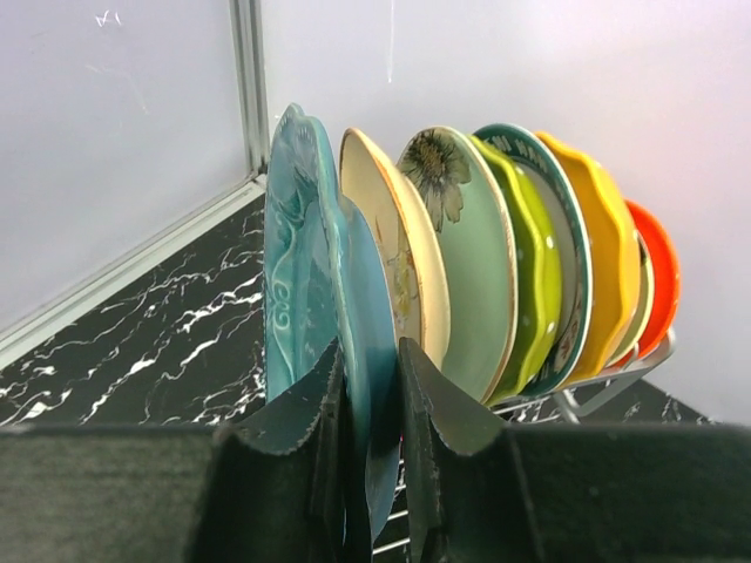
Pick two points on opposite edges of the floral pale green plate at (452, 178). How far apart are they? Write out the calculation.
Real span: about 16.3 cm
Edge pixels: (440, 127), (496, 385)
Apparent span = sqrt((496 - 440)^2 + (385 - 127)^2) = 264 px
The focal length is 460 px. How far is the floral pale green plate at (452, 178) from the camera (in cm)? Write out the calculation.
Depth = focal length * real span / apparent span = 460 * 16.3 / 264 = 28.4 cm
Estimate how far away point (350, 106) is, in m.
0.638
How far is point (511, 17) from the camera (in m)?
0.447
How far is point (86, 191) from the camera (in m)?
0.584
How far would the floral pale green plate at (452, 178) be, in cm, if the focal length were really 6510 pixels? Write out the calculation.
Depth = focal length * real span / apparent span = 6510 * 16.3 / 264 = 401.9 cm
